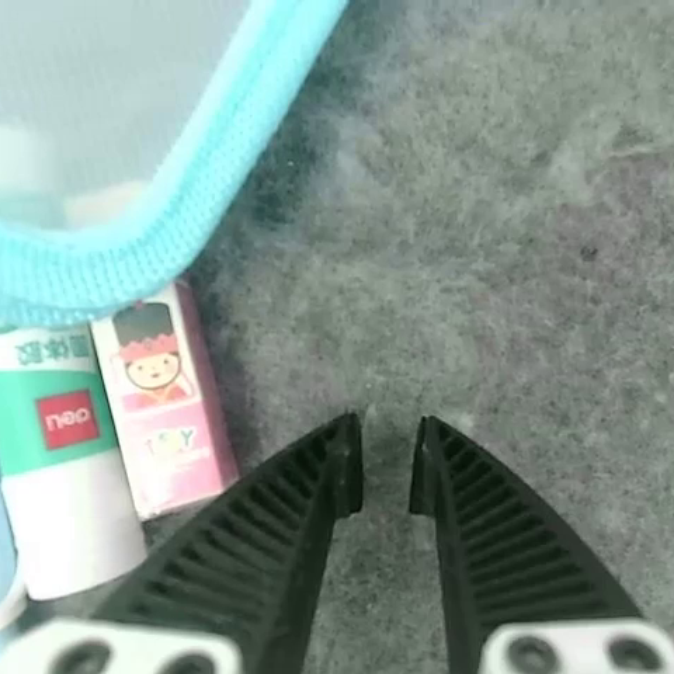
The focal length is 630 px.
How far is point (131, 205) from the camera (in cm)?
12.5
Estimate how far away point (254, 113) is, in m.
0.129
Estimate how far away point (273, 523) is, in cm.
9.9
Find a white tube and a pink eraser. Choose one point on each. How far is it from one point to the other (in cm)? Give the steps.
White tube: at (56, 464), depth: about 12.1 cm
Pink eraser: at (169, 400), depth: about 12.7 cm
Gap across the image: about 2.2 cm
Depth gap = 12.7 - 12.1 = 0.6 cm
Distance = sqrt(gap across the image^2 + depth gap^2) = sqrt(2.2^2 + 0.6^2) = 2.3 cm
